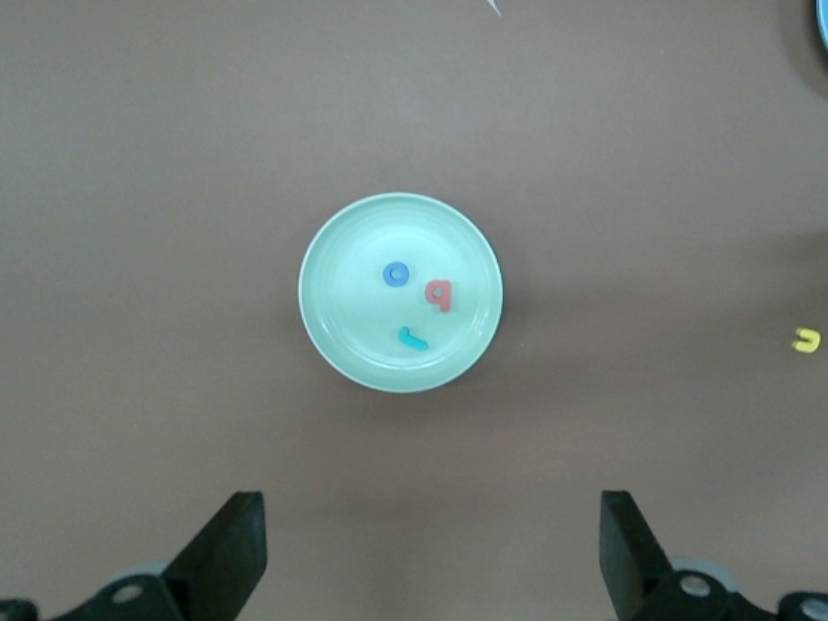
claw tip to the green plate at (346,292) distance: 42.0cm
